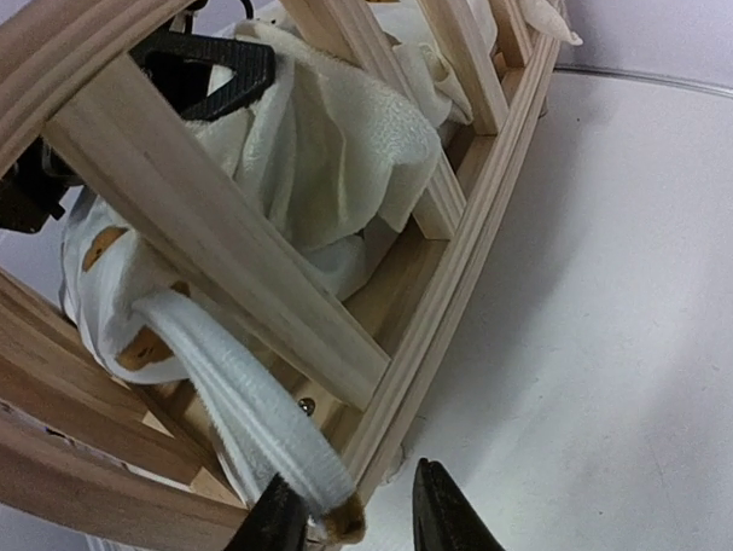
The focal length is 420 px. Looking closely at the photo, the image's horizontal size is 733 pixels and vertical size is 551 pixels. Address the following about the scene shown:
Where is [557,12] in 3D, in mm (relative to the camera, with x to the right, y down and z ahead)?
(162, -221, 276)

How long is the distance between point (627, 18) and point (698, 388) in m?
0.434

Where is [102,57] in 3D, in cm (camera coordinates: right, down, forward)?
(-5.9, -4.9, 7.1)

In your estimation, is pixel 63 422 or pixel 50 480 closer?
pixel 50 480

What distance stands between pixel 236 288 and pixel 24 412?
0.395 feet

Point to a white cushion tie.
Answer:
(240, 393)

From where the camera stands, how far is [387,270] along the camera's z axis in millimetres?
211

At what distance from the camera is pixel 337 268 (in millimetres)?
189

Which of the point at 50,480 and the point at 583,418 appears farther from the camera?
the point at 583,418

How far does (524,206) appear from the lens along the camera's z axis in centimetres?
35.3

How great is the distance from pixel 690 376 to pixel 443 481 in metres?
0.224

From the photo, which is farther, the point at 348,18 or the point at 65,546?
the point at 65,546

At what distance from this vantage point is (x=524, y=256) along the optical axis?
32.1 centimetres

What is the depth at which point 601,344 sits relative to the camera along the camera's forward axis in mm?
247

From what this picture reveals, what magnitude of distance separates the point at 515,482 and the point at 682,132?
35.7cm

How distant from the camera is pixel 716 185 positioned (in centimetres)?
26.2

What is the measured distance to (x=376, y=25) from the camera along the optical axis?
13.6cm

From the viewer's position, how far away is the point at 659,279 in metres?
0.250
